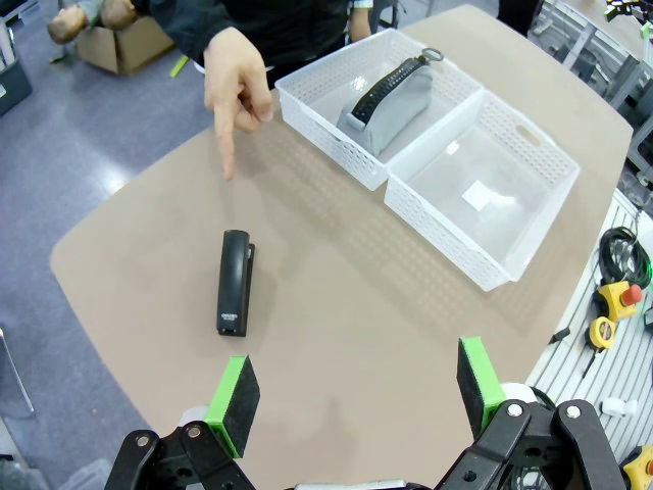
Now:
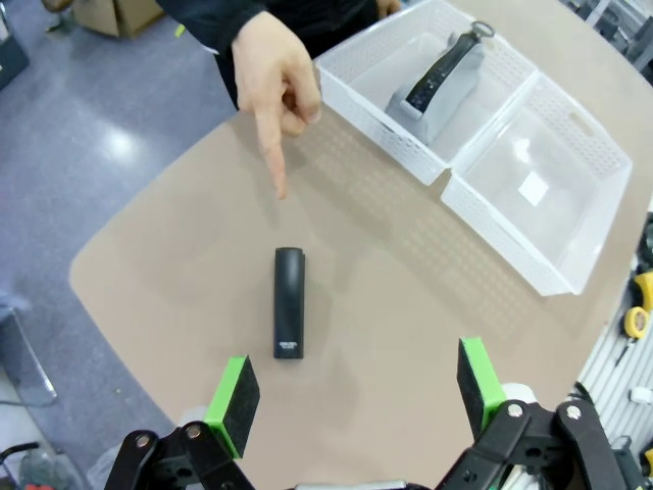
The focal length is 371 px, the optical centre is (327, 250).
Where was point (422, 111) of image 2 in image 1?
[366, 122]
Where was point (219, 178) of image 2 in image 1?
[187, 180]
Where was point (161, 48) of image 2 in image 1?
[157, 87]
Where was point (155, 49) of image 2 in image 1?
[151, 88]
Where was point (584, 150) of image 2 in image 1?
[532, 161]
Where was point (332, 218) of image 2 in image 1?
[282, 216]
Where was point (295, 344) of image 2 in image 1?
[236, 316]
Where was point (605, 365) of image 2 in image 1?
[571, 377]
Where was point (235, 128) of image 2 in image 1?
[204, 140]
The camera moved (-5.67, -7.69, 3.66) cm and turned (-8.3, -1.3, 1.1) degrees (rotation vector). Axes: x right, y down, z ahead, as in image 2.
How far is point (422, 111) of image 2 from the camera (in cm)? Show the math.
Same point in image 1: (366, 122)
Lens distortion: too large to triangulate
Depth by eye ≈ 42.2 cm
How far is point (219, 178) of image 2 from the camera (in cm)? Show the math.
Same point in image 1: (187, 180)
Lens distortion: too large to triangulate
Depth by eye ≈ 44.9 cm
